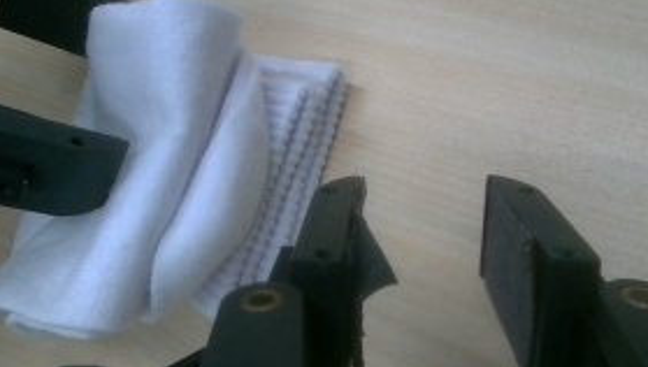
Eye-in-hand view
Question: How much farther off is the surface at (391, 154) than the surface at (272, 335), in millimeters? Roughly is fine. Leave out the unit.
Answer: 86

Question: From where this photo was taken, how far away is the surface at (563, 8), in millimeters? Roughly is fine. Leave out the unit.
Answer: 135

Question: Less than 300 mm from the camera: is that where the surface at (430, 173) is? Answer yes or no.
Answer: yes

